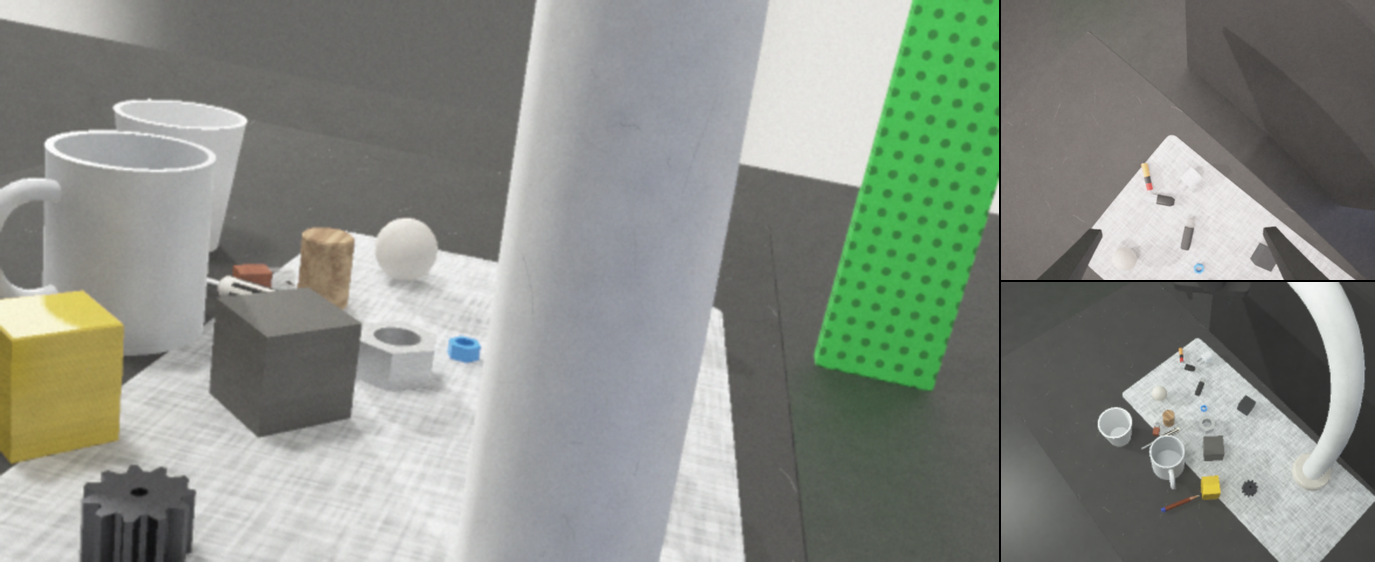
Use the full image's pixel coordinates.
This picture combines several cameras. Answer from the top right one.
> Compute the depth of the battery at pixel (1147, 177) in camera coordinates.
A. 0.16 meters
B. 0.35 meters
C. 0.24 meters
B
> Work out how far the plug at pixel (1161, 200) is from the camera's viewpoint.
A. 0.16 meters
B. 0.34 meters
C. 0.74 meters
B
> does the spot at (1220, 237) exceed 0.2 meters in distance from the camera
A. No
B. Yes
B
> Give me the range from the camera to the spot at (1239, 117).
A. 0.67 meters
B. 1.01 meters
B
